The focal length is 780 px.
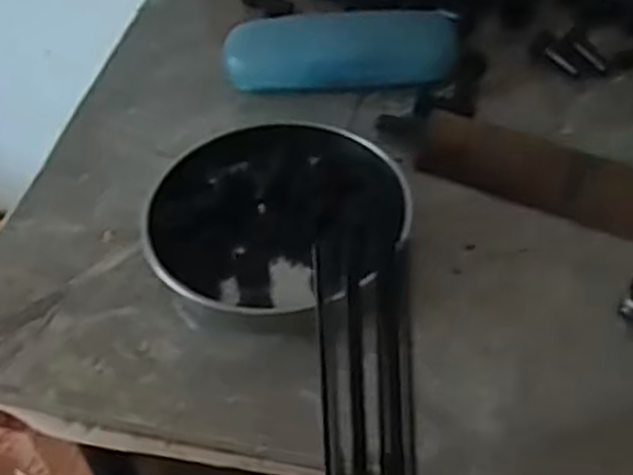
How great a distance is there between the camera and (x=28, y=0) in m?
1.801

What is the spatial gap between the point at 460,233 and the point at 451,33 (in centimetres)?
15.9

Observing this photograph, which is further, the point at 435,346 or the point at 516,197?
the point at 516,197

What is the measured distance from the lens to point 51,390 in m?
0.384

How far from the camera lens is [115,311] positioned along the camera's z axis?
0.418 metres

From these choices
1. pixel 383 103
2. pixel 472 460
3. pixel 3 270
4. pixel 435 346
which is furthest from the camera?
pixel 383 103

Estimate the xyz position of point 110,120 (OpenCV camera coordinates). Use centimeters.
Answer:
(-13.6, -7.7, 51.6)

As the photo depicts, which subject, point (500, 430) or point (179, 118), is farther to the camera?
point (179, 118)

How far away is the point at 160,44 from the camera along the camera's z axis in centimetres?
57.1

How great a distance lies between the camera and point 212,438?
368mm

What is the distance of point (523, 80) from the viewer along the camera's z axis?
52.6 centimetres

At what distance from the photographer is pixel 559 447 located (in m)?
0.348

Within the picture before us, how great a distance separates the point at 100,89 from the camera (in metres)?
0.538

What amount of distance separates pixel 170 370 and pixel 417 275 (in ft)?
0.450

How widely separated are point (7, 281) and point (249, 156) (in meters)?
0.152

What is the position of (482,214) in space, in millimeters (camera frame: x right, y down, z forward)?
(95, -13, 452)

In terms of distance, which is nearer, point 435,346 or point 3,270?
point 435,346

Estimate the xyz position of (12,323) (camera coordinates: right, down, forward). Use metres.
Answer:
(-0.160, 0.045, 0.410)

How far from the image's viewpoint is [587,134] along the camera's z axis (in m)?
0.498

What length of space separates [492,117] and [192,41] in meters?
0.225

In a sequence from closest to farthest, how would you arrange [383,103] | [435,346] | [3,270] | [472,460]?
[472,460] → [435,346] → [3,270] → [383,103]

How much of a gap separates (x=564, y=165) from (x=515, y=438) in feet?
0.548

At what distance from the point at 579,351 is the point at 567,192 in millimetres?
104
